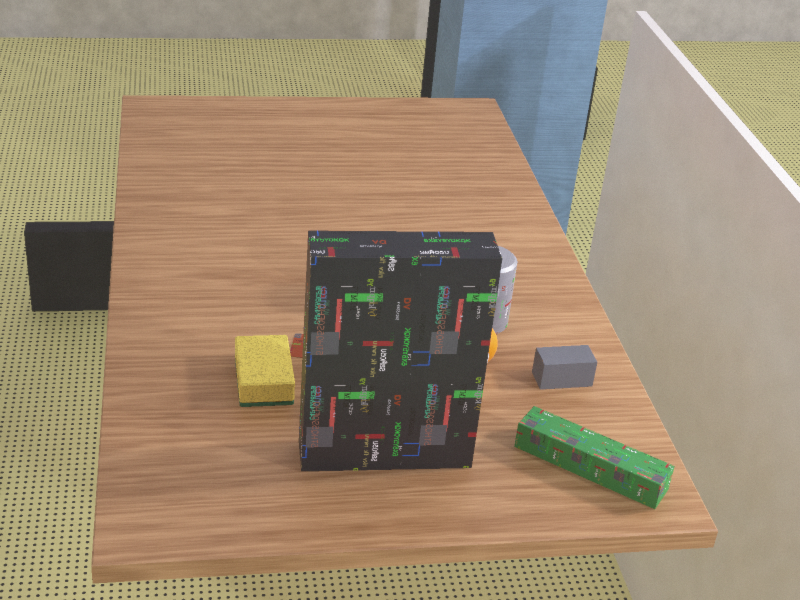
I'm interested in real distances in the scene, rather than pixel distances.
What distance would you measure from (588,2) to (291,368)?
136.6 centimetres

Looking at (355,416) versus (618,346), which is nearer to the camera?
(355,416)

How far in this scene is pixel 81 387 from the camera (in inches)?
113.03

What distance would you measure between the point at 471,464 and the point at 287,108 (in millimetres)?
1022

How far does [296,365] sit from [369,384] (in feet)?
0.841

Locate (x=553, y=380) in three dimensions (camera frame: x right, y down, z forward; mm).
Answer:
(202, 106, 1634)

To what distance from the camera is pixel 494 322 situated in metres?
1.718

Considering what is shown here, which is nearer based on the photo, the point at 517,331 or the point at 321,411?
the point at 321,411

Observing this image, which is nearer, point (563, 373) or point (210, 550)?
point (210, 550)

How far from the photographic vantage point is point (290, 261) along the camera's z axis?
1.855m

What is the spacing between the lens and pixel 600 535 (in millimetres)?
1417

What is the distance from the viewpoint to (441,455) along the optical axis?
1479 millimetres

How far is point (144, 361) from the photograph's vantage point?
162.2 cm

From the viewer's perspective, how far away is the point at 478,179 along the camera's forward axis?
212.4 cm

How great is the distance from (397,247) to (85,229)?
72.31 inches

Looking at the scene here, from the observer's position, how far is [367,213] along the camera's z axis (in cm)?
199.5

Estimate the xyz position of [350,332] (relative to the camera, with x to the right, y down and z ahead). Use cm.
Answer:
(-5.4, 3.6, 136.2)

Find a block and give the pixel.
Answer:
(564,367)

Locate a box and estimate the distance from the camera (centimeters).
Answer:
(395, 348), 138.2 centimeters
